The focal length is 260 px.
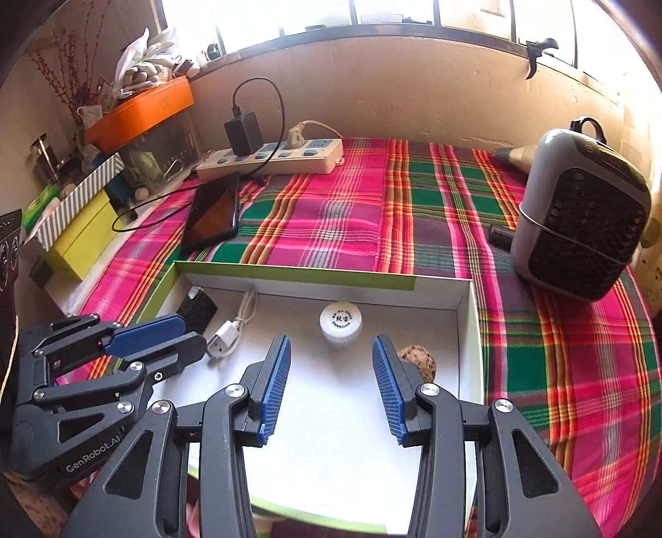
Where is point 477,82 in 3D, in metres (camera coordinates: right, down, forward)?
(0.248, -0.327, 0.277)

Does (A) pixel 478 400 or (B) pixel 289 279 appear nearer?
(A) pixel 478 400

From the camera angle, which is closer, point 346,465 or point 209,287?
point 346,465

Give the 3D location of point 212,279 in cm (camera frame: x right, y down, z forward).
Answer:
(-10.2, 0.2, 20.7)

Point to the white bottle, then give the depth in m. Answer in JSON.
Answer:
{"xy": [340, 323], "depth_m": 0.158}

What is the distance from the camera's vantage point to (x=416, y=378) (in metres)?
0.087

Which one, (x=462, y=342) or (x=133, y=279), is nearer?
(x=462, y=342)

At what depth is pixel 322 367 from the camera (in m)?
0.160

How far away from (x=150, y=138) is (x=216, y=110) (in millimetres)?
158

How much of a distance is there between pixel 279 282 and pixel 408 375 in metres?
0.124

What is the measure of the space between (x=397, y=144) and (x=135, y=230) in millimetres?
462

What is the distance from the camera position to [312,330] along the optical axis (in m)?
0.178

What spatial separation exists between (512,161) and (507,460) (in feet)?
1.293

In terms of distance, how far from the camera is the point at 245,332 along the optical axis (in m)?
0.184

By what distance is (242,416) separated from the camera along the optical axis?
0.070 m

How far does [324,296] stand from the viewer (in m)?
0.188

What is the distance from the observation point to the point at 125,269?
0.884 feet

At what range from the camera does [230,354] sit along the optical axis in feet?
0.571
